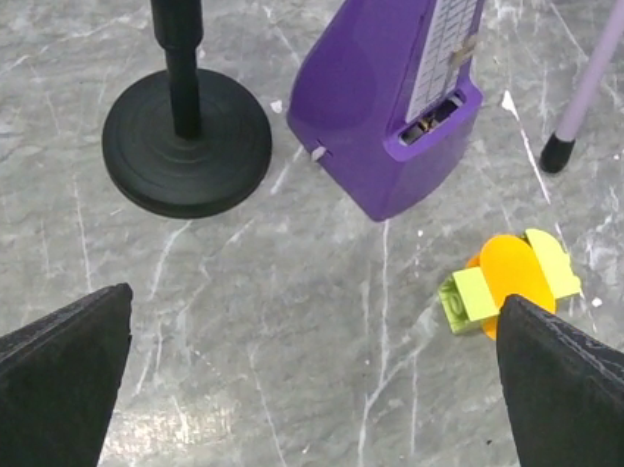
Slicing the image top to bottom at a point between the orange-and-yellow-green block at (523, 266) and the purple wedge metronome, would the purple wedge metronome be in the right or left half?
left

Suppose a detector swapped the horizontal pixel positions of the purple wedge metronome and the orange-and-yellow-green block at (523, 266), with x growing rightward. Would the x-value it gives the orange-and-yellow-green block at (523, 266) be too large or too small?
too small

Ranked by vertical place in the image, with rank 1 nearest the top edge, which of the purple wedge metronome or the orange-and-yellow-green block at (523, 266) has the higher-numbered rank?
the orange-and-yellow-green block

